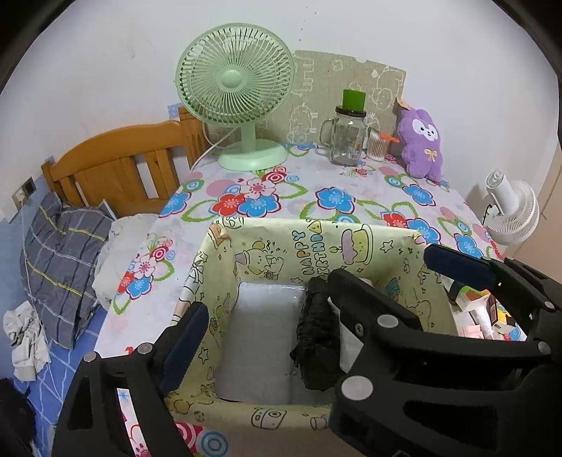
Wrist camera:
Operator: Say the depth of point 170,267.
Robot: 26.8 centimeters
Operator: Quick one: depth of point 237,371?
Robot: 17.5 centimeters
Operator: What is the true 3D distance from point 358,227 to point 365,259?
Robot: 3.7 centimeters
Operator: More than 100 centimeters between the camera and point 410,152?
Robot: No
